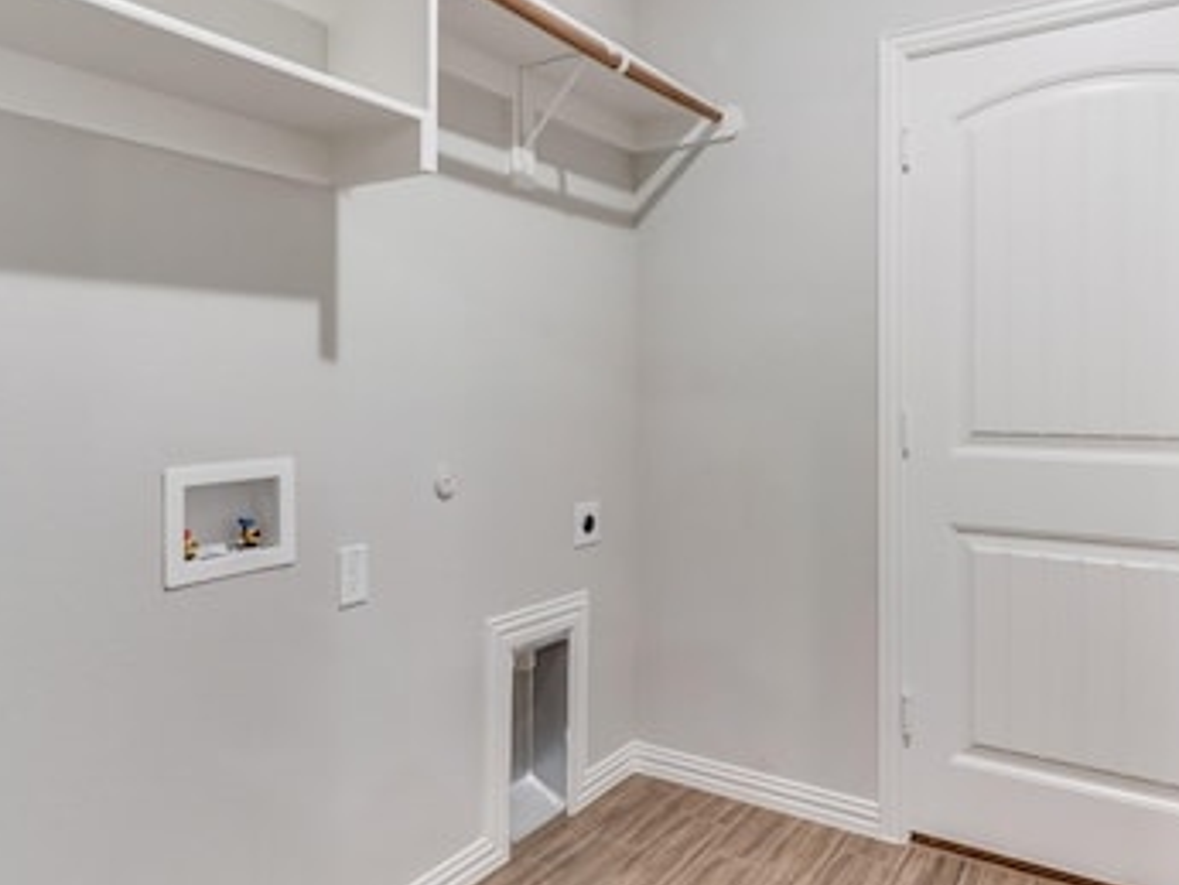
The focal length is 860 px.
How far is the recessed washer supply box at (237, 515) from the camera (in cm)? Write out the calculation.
Edge pixels: (162, 522), (296, 522)
Actual size: about 24.1 cm
Size in the image = 296 - 162 = 134 px
Distance = focal length * actual size / size in the image = 860 * 24.1 / 134 = 154.7 cm
